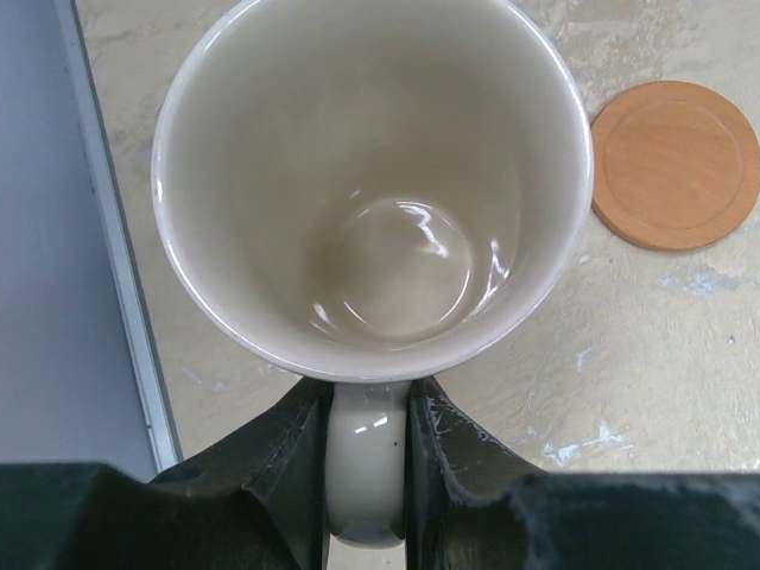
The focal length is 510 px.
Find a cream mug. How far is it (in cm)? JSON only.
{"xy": [372, 169], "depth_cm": 16.9}
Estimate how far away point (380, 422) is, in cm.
11.6
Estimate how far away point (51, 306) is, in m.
0.270
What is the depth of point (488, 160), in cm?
14.6
